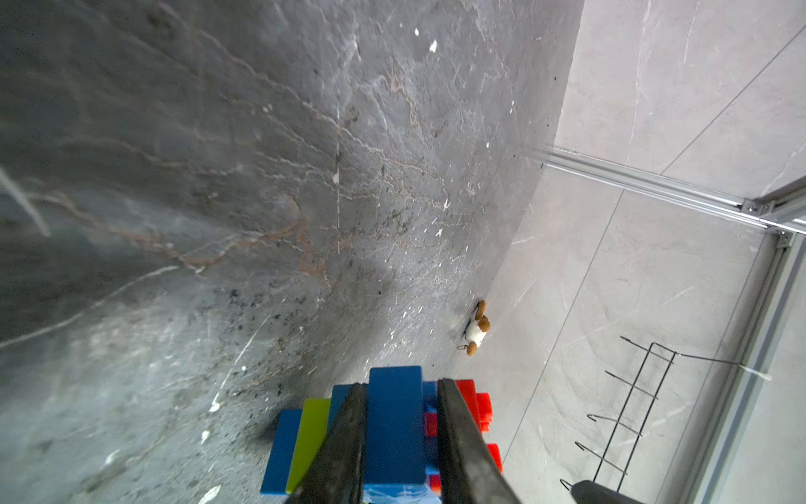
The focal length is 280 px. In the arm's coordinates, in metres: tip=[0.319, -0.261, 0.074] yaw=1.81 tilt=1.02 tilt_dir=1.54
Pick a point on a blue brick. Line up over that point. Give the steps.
Blue brick: at (395, 418)
Spot straight below the gripper: (402, 400)
Error right in the image ~ -0.006 m
Error up in the image ~ 0.004 m
Image right, in the arm's axes = (cos(yaw), sin(yaw)) = (cos(1.81), sin(1.81)) = (-0.237, 0.972)
Image up, in the arm's axes = (-sin(yaw), cos(yaw)) = (-0.972, -0.237)
Move = error right * image right + error up * image up = -0.006 * (-0.237, 0.972) + 0.004 * (-0.972, -0.237) = (-0.002, -0.007) m
Goal = tip + move = (0.319, -0.261) + (-0.002, -0.007) = (0.317, -0.268) m
Length of the move = sqrt((-0.002)**2 + (-0.007)**2) = 0.007 m
Already lined up (within 0.02 m)? 0.007 < 0.02, so yes
